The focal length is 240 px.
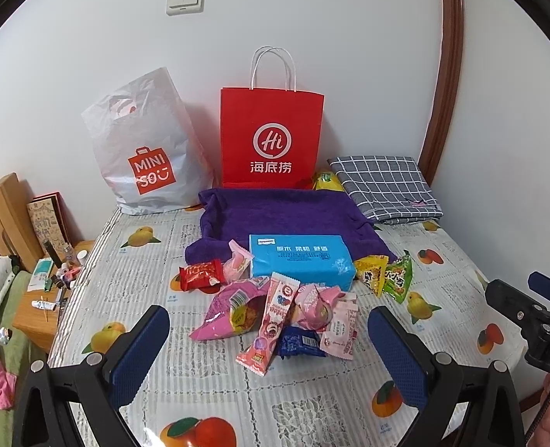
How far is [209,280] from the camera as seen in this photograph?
34.1 centimetres

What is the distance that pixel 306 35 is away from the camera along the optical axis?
1.514ft

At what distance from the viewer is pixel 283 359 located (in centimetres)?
26.1

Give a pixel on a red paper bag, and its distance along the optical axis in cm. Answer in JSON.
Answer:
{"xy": [270, 137], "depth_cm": 50.7}

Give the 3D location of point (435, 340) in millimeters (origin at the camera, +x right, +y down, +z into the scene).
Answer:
(260, 181, 283)

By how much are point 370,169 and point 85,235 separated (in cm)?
97.3

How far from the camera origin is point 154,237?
1.454 feet

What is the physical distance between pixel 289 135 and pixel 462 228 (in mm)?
633

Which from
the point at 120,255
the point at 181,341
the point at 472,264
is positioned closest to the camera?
the point at 181,341

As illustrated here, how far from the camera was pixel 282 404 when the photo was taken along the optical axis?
0.700ft

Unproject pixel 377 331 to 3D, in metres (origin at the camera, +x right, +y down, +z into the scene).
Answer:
(0.047, 0.048, 0.093)

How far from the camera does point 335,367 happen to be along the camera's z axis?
25.4 cm

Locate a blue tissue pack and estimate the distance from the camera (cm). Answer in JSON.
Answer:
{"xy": [300, 259], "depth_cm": 33.8}

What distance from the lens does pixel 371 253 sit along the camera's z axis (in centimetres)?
43.2

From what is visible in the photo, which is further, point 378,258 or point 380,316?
point 378,258

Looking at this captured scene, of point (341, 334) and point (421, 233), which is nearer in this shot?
point (341, 334)

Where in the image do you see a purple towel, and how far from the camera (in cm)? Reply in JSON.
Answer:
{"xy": [284, 212], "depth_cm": 55.0}

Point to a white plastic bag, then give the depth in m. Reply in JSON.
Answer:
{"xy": [142, 152], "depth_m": 0.426}

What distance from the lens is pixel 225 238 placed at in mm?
458

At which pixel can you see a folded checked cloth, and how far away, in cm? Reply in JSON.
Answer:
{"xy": [385, 186], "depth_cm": 64.0}

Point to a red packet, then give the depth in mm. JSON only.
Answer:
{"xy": [199, 275], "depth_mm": 339}

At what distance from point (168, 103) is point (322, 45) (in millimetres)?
411

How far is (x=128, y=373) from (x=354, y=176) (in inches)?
25.81
